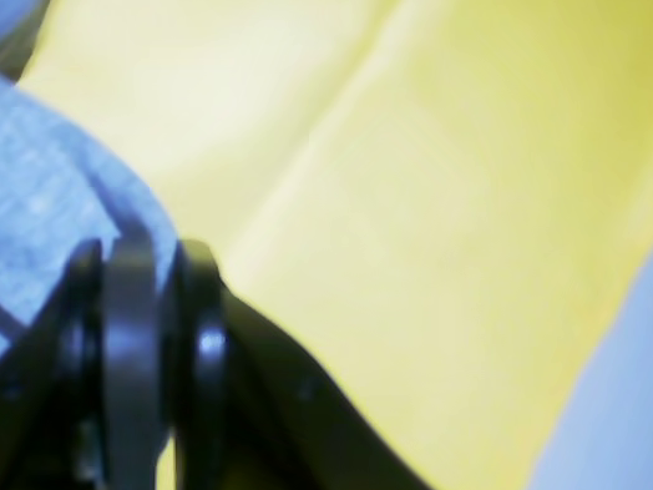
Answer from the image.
### Distance of the point at (303, 70) from the lens? Answer in centimeters. Answer in JSON.
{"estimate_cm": 31.6}

### i need the depth for the point at (293, 132)
Answer in centimeters. Answer in JSON.
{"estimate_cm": 31.0}

### Is the point at (489, 195) set back farther from the camera than the point at (196, 314)? Answer in JSON.
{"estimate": true}

### Is the point at (388, 156) at less than 80 cm from the camera? Answer in JSON.
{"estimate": true}

### Camera distance of the point at (489, 343)? Answer in centimeters. Answer in JSON.
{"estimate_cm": 37.0}

### Along the viewing direction, how far away is the point at (485, 450)? Answer in centimeters. Answer in JSON.
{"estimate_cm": 35.9}

